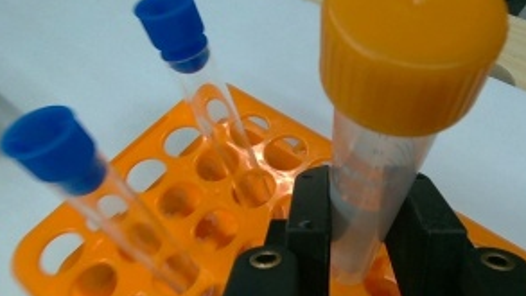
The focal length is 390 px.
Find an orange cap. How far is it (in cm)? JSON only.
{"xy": [404, 36], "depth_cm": 4.0}
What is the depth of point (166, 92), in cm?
26.6
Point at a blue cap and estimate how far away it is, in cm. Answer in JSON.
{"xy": [45, 140], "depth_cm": 8.7}
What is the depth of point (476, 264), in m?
0.068
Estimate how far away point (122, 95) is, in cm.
26.8
